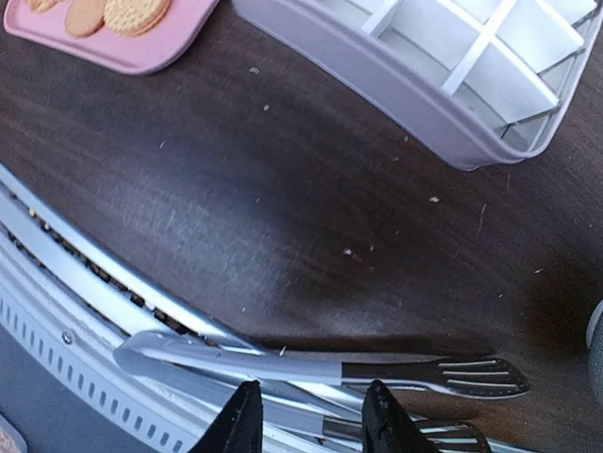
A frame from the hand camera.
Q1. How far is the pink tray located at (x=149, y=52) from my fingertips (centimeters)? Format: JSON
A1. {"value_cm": 19.6}

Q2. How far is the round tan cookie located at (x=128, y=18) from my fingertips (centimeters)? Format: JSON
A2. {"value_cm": 21.8}

